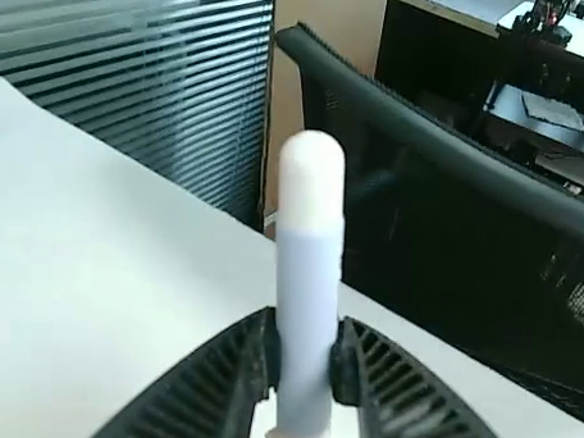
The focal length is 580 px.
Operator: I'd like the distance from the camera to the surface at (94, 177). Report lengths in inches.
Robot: 23.7 in or so.
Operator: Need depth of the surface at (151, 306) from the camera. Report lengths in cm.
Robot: It's roughly 47.9 cm from the lens.
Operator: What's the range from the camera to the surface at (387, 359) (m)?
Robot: Its depth is about 0.113 m.
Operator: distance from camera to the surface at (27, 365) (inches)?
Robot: I'd estimate 16.4 in.
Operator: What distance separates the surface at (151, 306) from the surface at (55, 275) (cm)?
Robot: About 8.3 cm apart.
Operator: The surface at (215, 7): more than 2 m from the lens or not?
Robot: No.
